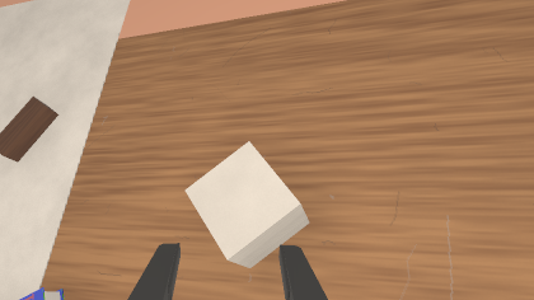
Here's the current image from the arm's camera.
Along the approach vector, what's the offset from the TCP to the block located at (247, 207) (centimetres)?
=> 3.0
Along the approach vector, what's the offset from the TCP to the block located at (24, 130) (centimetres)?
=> 14.9
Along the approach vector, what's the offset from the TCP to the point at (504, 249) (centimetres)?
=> 2.2
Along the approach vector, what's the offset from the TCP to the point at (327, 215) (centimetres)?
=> 5.3
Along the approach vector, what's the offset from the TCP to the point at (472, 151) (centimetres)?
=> 6.2
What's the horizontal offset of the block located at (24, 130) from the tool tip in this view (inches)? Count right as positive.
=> -6.8
